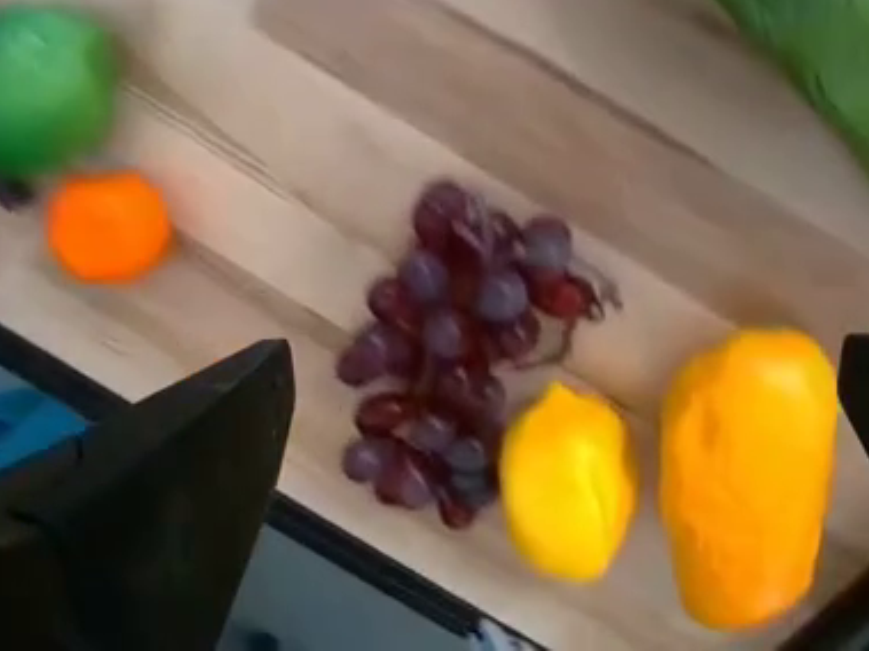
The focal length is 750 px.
Input: Is the yellow lemon at (567, 468) thinner than 0.075 metres in width? Answer yes or no.
Output: Yes
Input: If we moved the green avocado at (26, 74) instead of the camera, which way sideways would it need to go to be horizontally centred in the photo?
Output: Right
Input: What is the camera-frame offset (left/right, up/down, forward/back) of the green avocado at (26, 74) relative to the yellow lemon at (567, 468)? Measure in m.
Output: Left: 0.175 metres, up: 0.131 metres and back: 0.015 metres
